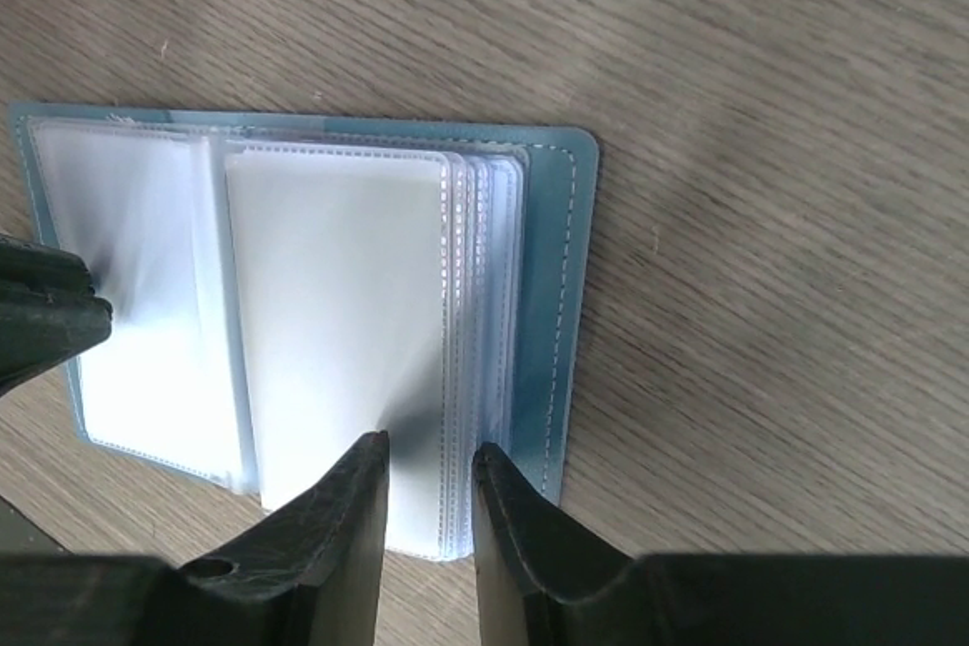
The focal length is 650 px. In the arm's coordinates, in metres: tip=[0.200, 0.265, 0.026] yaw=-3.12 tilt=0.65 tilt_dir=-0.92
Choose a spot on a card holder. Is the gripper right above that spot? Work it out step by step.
Card holder: at (323, 285)
Going straight down, the gripper lands at: (426, 454)
Offset right in the picture ≈ -0.022 m
Offset up in the picture ≈ 0.038 m
Picture right, in the arm's axes = (cos(yaw), sin(yaw)) = (cos(-3.12), sin(-3.12)) = (-1.000, -0.022)
Picture up, in the arm's axes = (-sin(yaw), cos(yaw)) = (0.022, -1.000)
Move = offset right * picture right + offset up * picture up = -0.022 * (-1.000, -0.022) + 0.038 * (0.022, -1.000) = (0.023, -0.038) m
Target = tip + move = (0.200, 0.265) + (0.023, -0.038) = (0.223, 0.227) m
Length of the move = sqrt(0.023^2 + (-0.038)^2) = 0.044 m
Lined up (within 0.02 m)? 0.044 >= 0.02, so no
